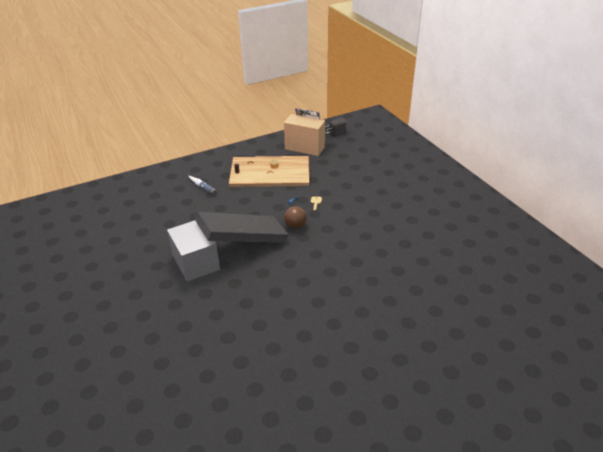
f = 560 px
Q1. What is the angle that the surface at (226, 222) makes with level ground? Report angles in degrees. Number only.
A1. 25

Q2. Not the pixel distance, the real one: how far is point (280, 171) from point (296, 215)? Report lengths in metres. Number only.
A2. 0.199

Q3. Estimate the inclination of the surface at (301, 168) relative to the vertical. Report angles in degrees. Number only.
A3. 90

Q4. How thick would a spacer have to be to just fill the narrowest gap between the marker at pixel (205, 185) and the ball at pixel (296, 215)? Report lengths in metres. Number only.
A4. 0.182

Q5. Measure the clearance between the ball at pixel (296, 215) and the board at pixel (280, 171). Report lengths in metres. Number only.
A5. 0.117

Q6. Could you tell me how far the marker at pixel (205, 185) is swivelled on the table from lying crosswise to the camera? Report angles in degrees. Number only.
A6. 44

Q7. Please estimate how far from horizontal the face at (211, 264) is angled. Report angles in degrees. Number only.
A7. 90

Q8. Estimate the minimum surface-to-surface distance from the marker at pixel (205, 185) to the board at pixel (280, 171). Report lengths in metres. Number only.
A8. 0.033

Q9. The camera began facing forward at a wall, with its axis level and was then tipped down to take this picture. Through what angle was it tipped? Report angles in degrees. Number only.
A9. 39

